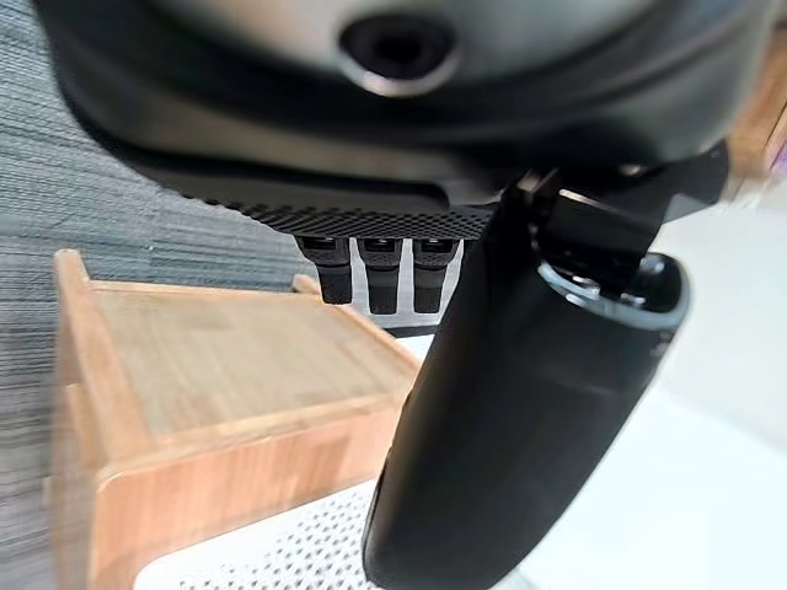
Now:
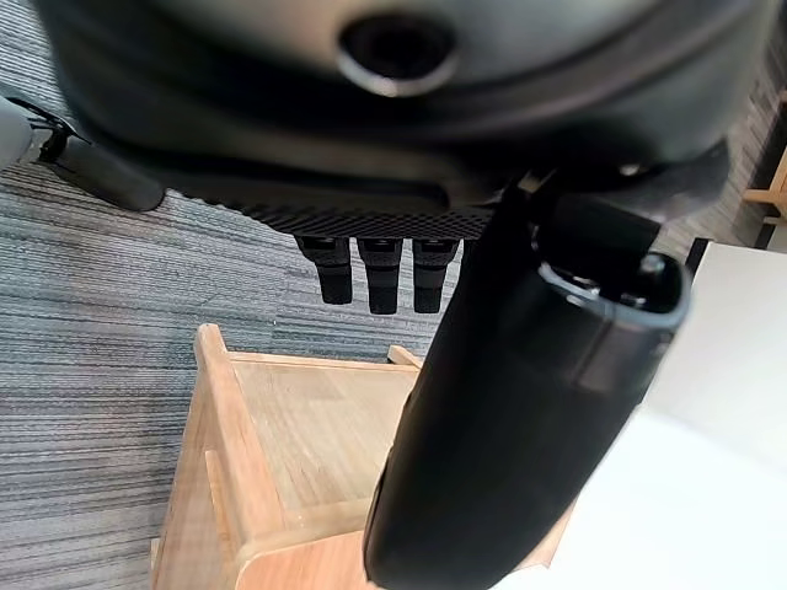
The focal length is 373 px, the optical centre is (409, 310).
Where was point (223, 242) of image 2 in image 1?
[70, 152]
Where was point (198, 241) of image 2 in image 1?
[38, 150]
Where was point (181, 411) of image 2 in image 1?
[49, 347]
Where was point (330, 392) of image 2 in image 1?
[215, 321]
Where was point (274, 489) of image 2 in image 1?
[142, 417]
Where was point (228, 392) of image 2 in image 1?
[89, 324]
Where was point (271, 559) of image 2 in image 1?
[135, 480]
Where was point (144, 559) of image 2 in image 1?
[37, 497]
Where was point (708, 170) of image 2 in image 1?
on the gripper
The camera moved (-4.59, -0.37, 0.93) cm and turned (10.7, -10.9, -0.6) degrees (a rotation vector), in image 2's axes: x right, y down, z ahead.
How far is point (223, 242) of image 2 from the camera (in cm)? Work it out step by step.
In image 1: (70, 152)
Lens distortion: small
With the camera's turn undone = (70, 152) rotated by (-10.7, 10.9, 0.6) degrees = (196, 241)
Shift in x = 196 - 223 = -27 px
Pixels from centre = 196 - 409 = -213 px
Depth = (focal length × move right - pixels from centre × move ahead) / shift = (373 × (-4.59) - (-213) × 0.93) / (-27) = (-1712.07 - (-198.09)) / (-27) = -1513.98 / (-27) = 56.1 cm
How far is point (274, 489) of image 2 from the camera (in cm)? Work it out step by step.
In image 1: (142, 417)
Lens distortion: small
With the camera's turn undone = (142, 417) rotated by (-10.7, 10.9, 0.6) degrees = (222, 478)
Shift in x = 222 - 274 = -52 px
Pixels from centre = 222 - 409 = -187 px
Depth = (focal length × move right - pixels from centre × move ahead) / shift = (373 × (-4.59) - (-187) × 0.93) / (-52) = (-1712.07 - (-173.91)) / (-52) = -1538.16 / (-52) = 29.6 cm
